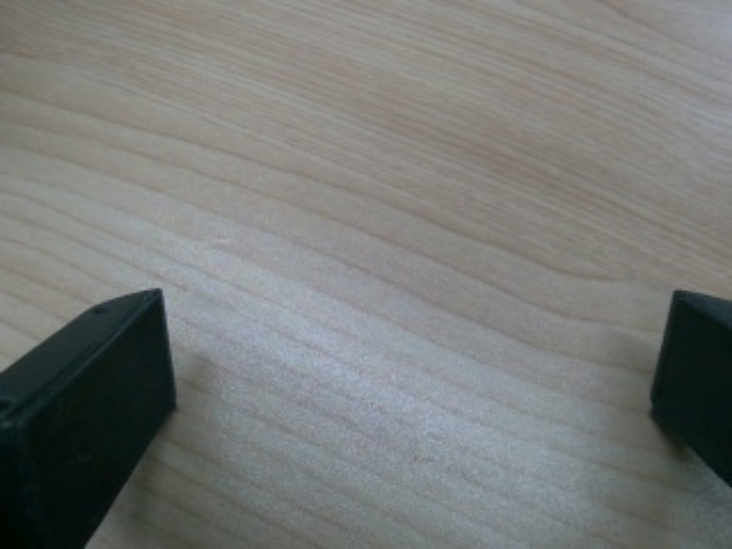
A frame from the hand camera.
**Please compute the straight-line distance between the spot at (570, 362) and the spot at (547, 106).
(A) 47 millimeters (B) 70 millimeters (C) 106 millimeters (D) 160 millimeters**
(B) 70 millimeters

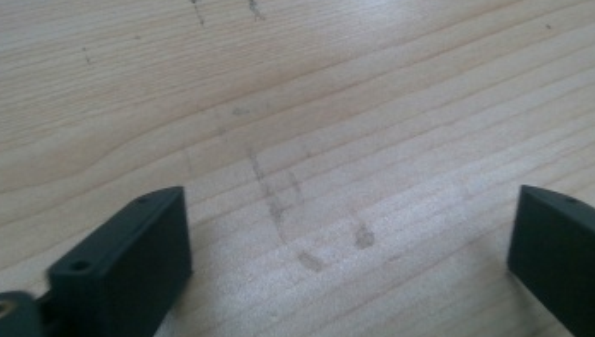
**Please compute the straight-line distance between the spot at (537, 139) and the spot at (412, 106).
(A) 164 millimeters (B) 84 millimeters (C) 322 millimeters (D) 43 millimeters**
(D) 43 millimeters

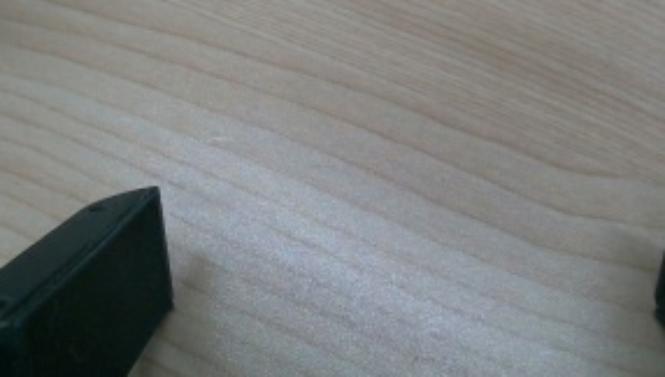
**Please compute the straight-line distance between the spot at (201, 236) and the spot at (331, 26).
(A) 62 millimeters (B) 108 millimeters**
(A) 62 millimeters

